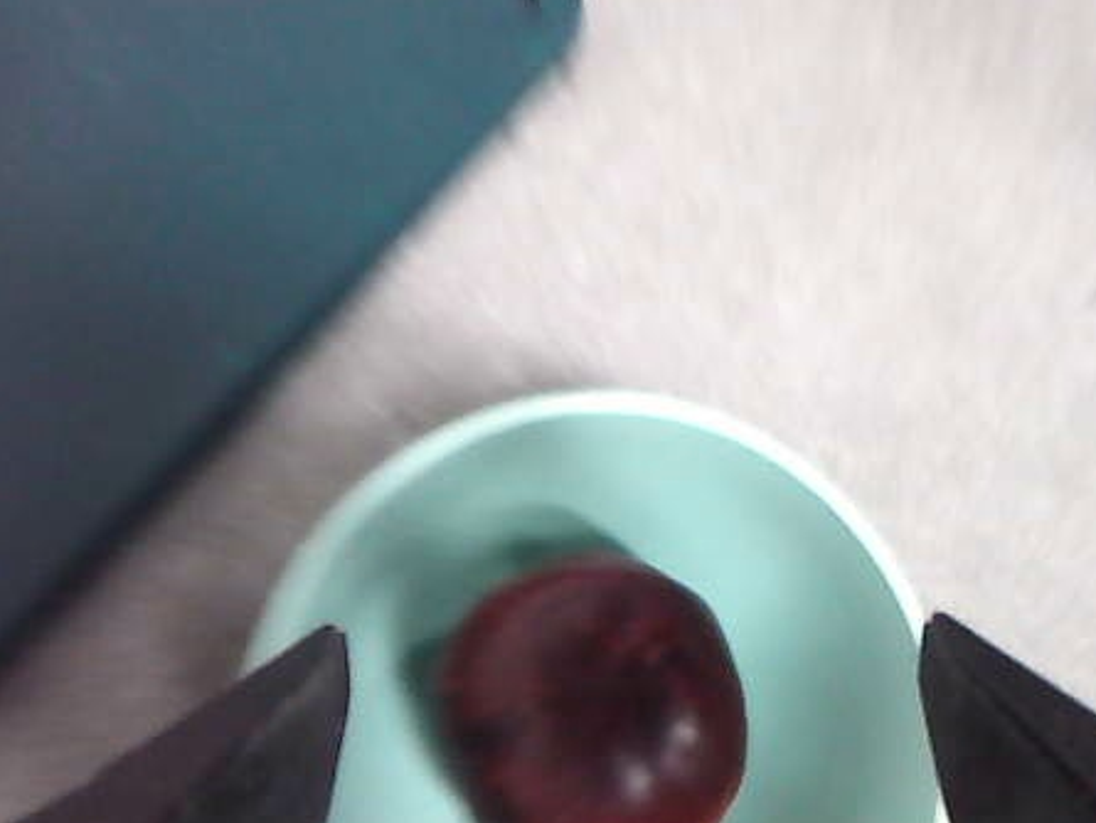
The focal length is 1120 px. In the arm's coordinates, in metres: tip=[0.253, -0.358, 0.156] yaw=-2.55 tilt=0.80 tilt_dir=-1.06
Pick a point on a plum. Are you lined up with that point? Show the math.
Plum: at (592, 723)
Spot straight below the gripper: (611, 739)
Offset right in the picture ≈ -0.003 m
Offset up in the picture ≈ 0.002 m
Picture right, in the arm's axes = (cos(yaw), sin(yaw)) = (cos(-2.55), sin(-2.55)) = (-0.830, -0.558)
Picture up, in the arm's axes = (-sin(yaw), cos(yaw)) = (0.558, -0.830)
Move = offset right * picture right + offset up * picture up = -0.003 * (-0.830, -0.558) + 0.002 * (0.558, -0.830) = (0.004, 0.000) m
Goal = tip + move = (0.253, -0.358) + (0.004, 0.000) = (0.257, -0.358) m
Length of the move = sqrt(0.004^2 + 0.000^2) = 0.004 m
Lined up (within 0.02 m)? 0.004 < 0.02, so yes
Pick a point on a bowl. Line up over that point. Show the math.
Bowl: at (831, 607)
Spot straight below the gripper: (611, 739)
Offset right in the picture ≈ 0.046 m
Offset up in the picture ≈ 0.028 m
Picture right, in the arm's axes = (cos(yaw), sin(yaw)) = (cos(-2.55), sin(-2.55)) = (-0.830, -0.558)
Picture up, in the arm's axes = (-sin(yaw), cos(yaw)) = (0.558, -0.830)
Move = offset right * picture right + offset up * picture up = 0.046 * (-0.830, -0.558) + 0.028 * (0.558, -0.830) = (-0.023, -0.049) m
Goal = tip + move = (0.253, -0.358) + (-0.023, -0.049) = (0.230, -0.407) m
Length of the move = sqrt((-0.023)^2 + (-0.049)^2) = 0.054 m
Already lined up (within 0.02 m)? 0.054 >= 0.02, so no
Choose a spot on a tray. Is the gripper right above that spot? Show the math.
Tray: at (102, 188)
Spot straight below the gripper: (611, 739)
Offset right in the picture ≈ -0.119 m
Offset up in the picture ≈ 0.131 m
Picture right, in the arm's axes = (cos(yaw), sin(yaw)) = (cos(-2.55), sin(-2.55)) = (-0.830, -0.558)
Picture up, in the arm's axes = (-sin(yaw), cos(yaw)) = (0.558, -0.830)
Move = offset right * picture right + offset up * picture up = -0.119 * (-0.830, -0.558) + 0.131 * (0.558, -0.830) = (0.172, -0.042) m
Goal = tip + move = (0.253, -0.358) + (0.172, -0.042) = (0.425, -0.400) m
Length of the move = sqrt(0.172^2 + (-0.042)^2) = 0.177 m
Lined up (within 0.02 m)? 0.177 >= 0.02, so no
